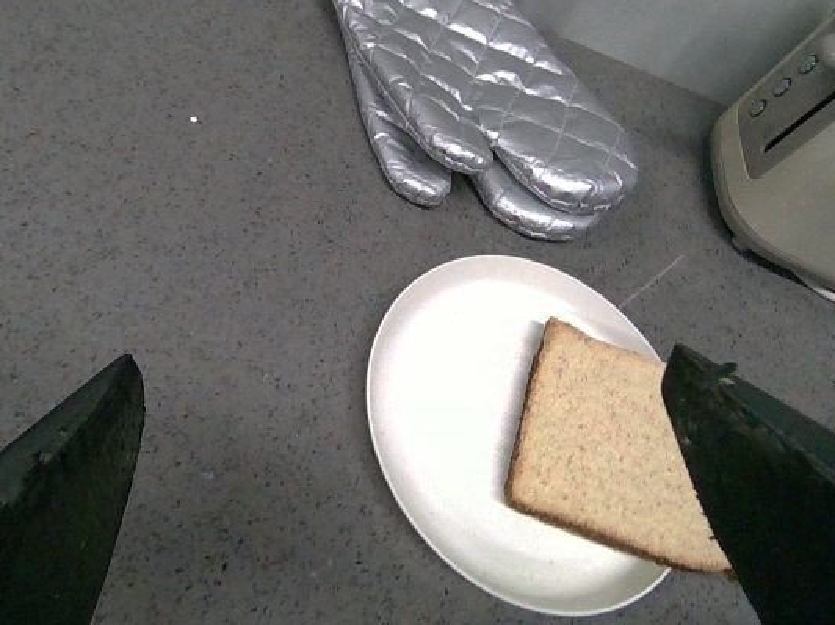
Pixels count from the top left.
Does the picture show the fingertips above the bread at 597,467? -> yes
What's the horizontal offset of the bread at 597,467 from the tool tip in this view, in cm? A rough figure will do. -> right: 12 cm
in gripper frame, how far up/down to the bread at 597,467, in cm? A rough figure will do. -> down: 18 cm
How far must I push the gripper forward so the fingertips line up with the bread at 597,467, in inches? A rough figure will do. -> 6 in
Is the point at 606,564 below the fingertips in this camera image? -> yes
